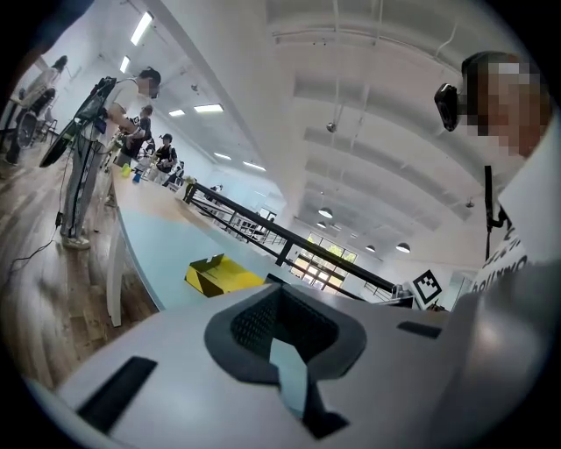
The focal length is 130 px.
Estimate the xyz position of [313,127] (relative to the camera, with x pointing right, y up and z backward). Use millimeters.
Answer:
(873, 2479, -2994)

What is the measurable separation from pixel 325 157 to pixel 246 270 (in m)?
4.319

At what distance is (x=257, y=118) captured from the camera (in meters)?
1.876

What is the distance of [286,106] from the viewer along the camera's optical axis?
220.6 centimetres

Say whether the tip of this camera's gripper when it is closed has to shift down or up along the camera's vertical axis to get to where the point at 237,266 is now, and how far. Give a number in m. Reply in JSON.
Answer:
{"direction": "down", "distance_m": 0.118}

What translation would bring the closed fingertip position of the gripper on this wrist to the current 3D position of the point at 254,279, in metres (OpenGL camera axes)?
(-0.103, -0.163, -0.358)

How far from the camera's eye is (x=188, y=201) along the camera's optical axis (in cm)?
144.7

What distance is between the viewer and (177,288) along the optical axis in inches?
9.89

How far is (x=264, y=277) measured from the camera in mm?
622

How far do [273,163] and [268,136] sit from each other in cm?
74.9

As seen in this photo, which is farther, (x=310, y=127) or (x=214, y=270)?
(x=310, y=127)

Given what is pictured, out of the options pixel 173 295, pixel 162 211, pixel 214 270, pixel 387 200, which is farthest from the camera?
pixel 387 200

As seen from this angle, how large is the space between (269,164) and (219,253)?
2.789m

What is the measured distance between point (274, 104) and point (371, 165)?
292.2 centimetres

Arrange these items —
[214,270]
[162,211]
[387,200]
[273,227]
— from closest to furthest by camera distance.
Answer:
[214,270] → [162,211] → [273,227] → [387,200]

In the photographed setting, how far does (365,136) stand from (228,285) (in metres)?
3.695

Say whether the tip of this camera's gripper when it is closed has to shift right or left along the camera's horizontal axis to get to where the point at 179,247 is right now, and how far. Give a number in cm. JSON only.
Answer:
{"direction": "left", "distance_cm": 39.5}

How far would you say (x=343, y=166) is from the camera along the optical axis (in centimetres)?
373.9

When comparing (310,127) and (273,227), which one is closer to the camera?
(273,227)

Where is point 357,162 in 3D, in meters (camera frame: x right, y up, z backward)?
(2.223, 1.707, -3.317)

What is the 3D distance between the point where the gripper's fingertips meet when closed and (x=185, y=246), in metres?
0.534

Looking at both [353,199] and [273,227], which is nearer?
[273,227]

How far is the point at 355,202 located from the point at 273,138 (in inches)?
157.45

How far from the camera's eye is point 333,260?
99.5 centimetres

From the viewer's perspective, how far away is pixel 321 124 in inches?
107.91

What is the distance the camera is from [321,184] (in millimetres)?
5162

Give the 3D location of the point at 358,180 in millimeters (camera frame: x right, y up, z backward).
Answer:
(2554, 1363, -3867)
